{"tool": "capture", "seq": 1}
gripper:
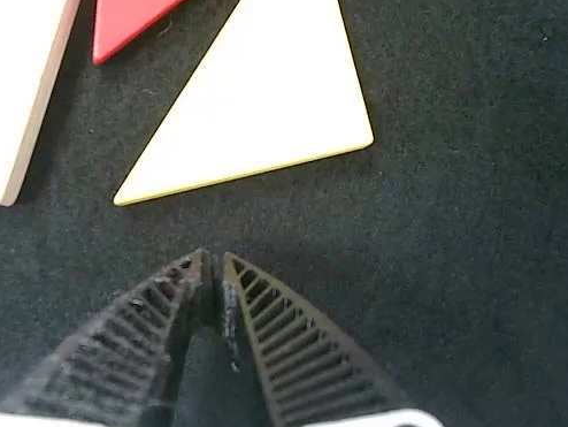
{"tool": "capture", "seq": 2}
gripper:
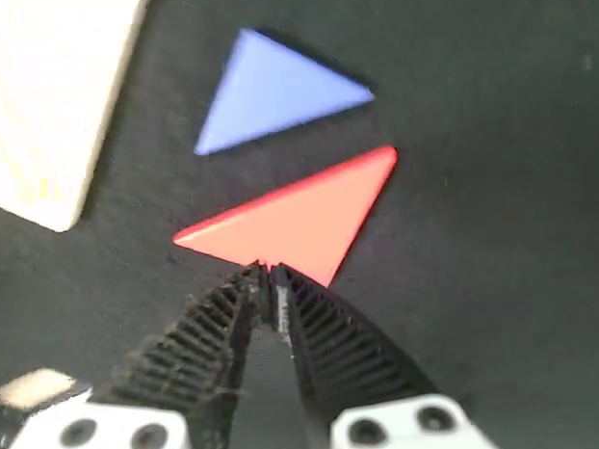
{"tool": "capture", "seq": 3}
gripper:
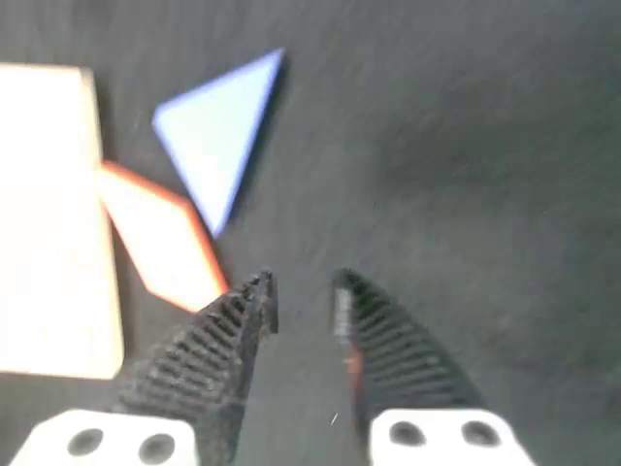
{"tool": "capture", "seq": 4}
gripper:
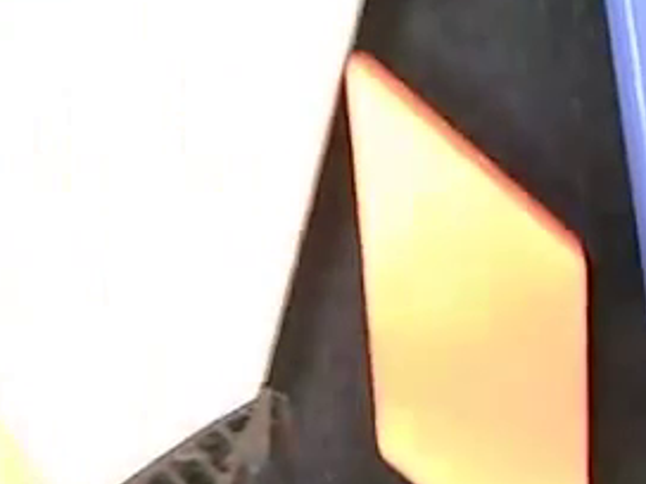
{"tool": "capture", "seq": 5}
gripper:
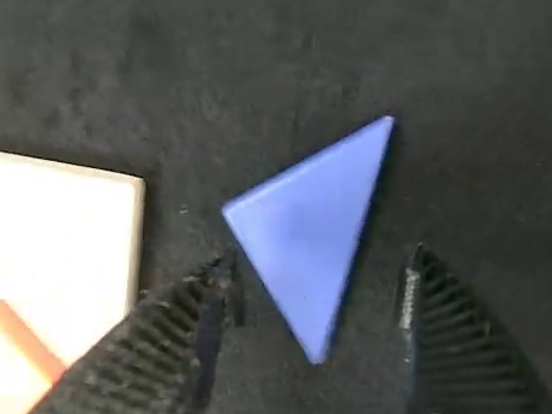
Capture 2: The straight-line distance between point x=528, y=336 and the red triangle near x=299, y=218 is 12.3 cm.
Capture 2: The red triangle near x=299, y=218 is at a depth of 17.8 cm.
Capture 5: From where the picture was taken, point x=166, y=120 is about 13.9 cm away.
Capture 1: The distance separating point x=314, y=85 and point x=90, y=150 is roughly 6.4 cm.
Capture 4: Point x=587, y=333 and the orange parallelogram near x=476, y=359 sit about 1.4 cm from each other.
